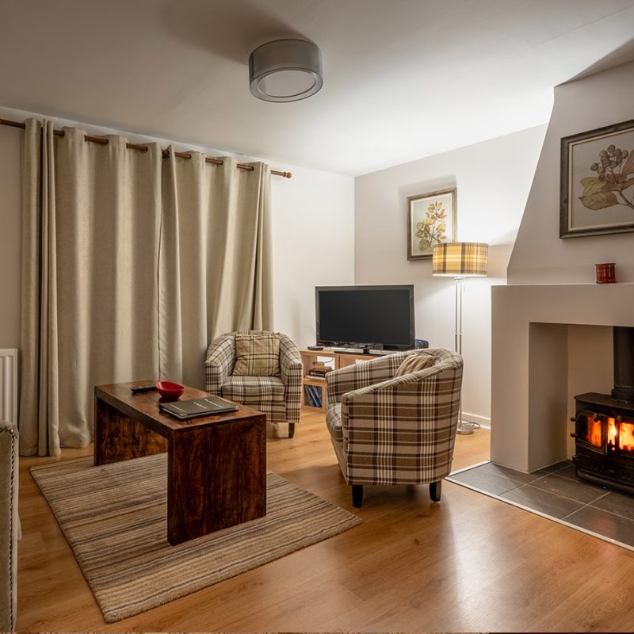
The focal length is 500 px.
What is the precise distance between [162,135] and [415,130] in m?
2.00

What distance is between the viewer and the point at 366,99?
321 cm

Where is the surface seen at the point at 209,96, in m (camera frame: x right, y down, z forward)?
(-0.68, -1.41, 3.16)

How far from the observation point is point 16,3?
7.11 feet

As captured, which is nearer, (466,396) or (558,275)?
(558,275)

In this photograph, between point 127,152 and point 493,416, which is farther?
point 127,152

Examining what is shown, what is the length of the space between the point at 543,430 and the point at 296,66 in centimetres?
257

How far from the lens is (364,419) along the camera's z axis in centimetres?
247

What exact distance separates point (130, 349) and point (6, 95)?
6.15ft

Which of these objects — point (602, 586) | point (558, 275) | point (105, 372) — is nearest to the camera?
point (602, 586)

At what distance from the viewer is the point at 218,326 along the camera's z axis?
425 centimetres

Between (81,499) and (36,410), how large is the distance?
3.60 ft

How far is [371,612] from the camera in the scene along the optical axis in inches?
67.0

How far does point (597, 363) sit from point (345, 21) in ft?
8.09

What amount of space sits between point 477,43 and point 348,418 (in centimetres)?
200

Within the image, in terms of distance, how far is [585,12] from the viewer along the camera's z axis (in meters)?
2.23

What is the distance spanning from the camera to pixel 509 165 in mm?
3918

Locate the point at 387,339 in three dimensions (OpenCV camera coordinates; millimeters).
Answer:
(619, 197, 4324)

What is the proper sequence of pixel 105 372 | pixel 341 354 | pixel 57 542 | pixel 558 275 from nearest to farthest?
pixel 57 542 → pixel 558 275 → pixel 105 372 → pixel 341 354

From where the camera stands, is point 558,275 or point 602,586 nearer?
point 602,586

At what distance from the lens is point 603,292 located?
268 centimetres

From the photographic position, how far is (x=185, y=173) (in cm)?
408

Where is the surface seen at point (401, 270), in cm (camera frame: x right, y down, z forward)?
(82, -45, 482)
